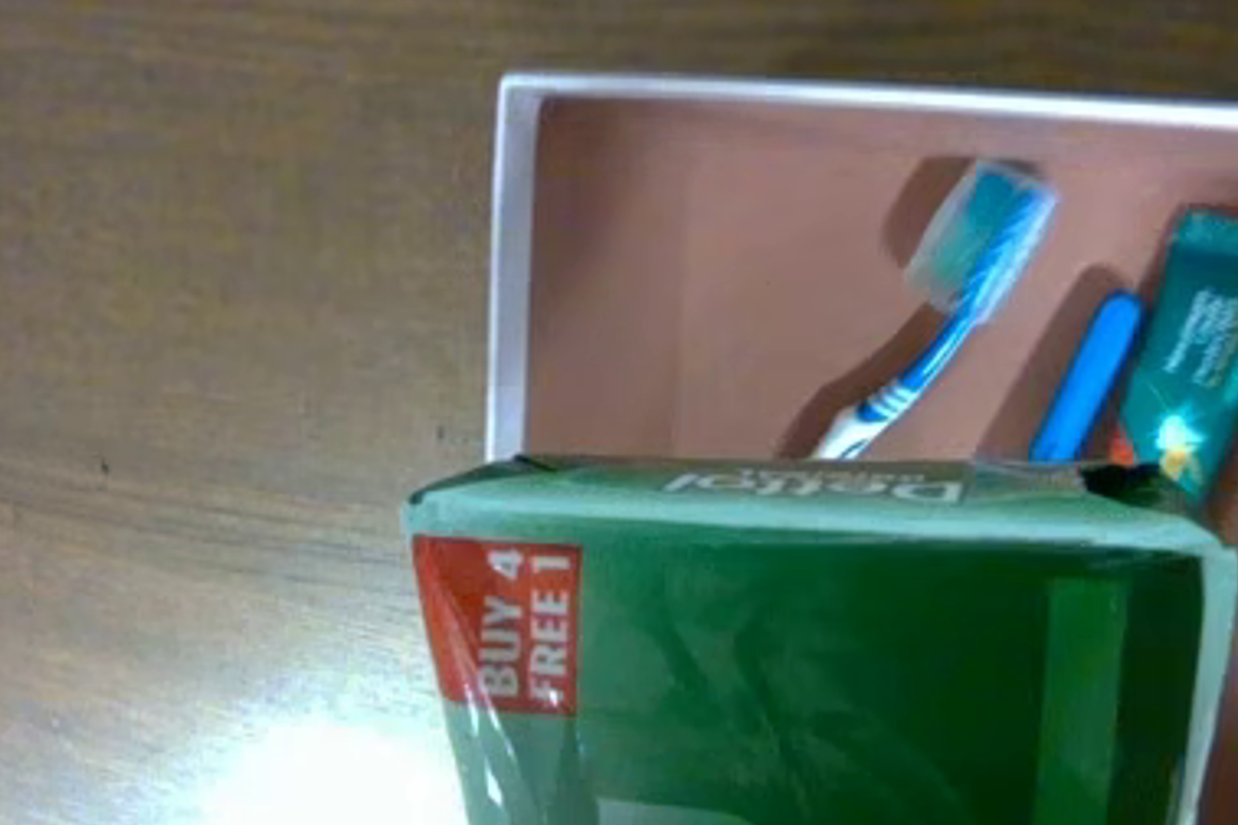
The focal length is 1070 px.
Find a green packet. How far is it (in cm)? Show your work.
Location: (826, 682)
Edges: (466, 802), (1193, 802)
Span in pixels = 1193 - 466 = 727 px
Real span ≈ 4.8 cm
Distance from the camera = focal length × real span / span in pixels = 1070 × 4.8 / 727 = 7.1 cm
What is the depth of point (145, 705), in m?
0.426
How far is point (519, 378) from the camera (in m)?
0.232
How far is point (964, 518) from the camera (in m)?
0.066
